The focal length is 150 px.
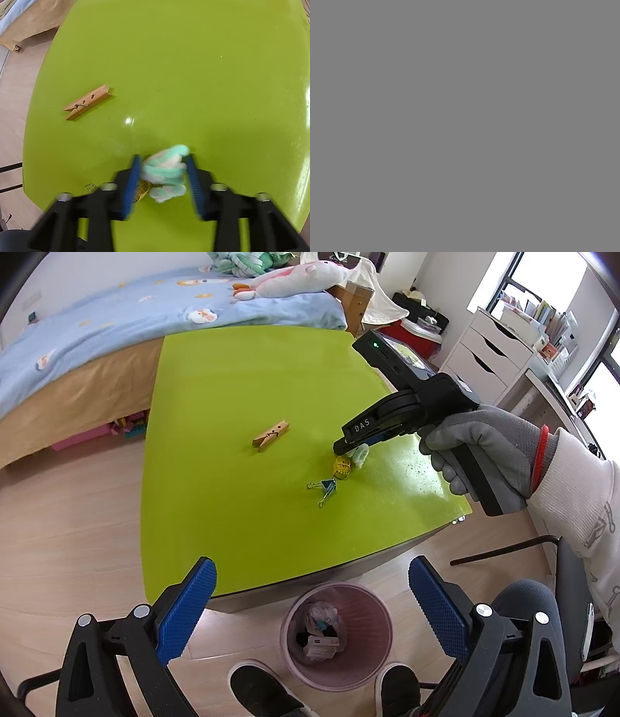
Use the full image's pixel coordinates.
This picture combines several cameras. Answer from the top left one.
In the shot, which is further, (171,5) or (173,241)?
(171,5)

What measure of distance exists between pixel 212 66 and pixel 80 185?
0.622ft

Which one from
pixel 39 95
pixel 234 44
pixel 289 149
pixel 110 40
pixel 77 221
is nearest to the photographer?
pixel 77 221

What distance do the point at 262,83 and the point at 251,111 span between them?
0.034m

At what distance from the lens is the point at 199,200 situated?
7.5cm

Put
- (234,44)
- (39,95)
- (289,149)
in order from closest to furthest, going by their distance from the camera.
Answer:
1. (289,149)
2. (234,44)
3. (39,95)

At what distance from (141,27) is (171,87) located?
0.285 ft

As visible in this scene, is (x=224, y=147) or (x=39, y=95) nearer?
(x=224, y=147)

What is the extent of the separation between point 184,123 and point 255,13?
0.174 m

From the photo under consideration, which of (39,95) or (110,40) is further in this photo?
(39,95)

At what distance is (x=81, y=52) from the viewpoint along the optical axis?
169mm

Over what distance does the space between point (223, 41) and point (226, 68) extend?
3.2 cm

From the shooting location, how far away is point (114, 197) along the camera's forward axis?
7.5cm

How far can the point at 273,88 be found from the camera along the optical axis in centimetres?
11.5

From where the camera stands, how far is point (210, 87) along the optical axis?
0.129 metres

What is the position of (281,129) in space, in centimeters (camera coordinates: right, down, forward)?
(12.3, 0.4, 11.0)

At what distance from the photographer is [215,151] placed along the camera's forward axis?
0.406 ft

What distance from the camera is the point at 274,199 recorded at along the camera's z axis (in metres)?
0.104

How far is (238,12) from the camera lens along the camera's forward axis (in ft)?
0.416

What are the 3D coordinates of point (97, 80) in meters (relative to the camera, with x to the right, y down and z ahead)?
(-0.065, -0.050, 0.157)

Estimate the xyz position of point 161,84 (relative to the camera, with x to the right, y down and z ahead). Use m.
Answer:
(0.006, -0.039, 0.139)

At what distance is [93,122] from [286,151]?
7.97 inches

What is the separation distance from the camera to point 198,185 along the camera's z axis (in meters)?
0.083
